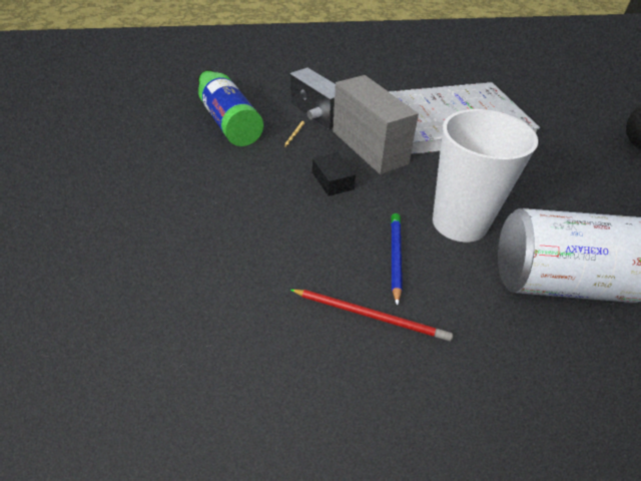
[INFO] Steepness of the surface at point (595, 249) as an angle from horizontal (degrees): 35
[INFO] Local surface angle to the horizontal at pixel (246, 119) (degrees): 90
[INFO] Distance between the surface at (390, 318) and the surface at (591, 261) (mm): 166
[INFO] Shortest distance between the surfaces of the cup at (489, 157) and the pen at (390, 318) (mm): 115
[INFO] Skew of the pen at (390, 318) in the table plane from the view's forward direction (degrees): 72
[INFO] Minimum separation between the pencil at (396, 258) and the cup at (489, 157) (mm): 34
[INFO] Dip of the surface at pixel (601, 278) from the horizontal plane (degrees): 72
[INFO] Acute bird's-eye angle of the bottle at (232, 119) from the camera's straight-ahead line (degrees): 29
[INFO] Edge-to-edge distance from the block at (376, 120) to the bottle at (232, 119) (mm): 92
